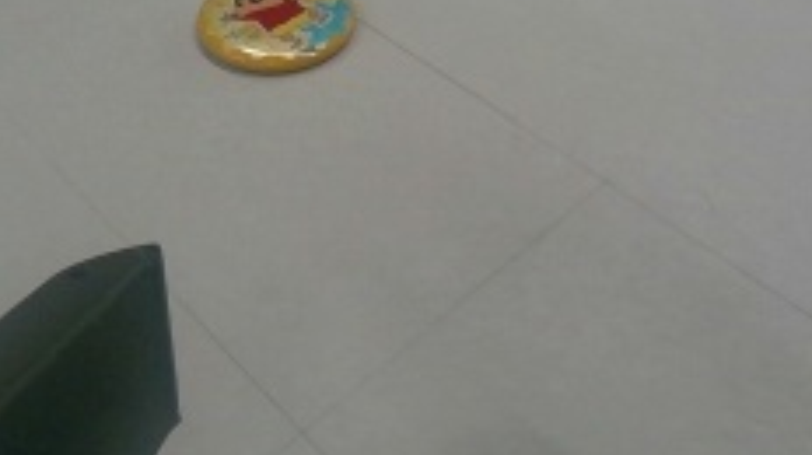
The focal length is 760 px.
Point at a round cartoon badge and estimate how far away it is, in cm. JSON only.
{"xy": [278, 19], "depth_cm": 21.0}
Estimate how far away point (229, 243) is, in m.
0.169
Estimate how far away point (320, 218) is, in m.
0.174
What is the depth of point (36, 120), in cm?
19.2
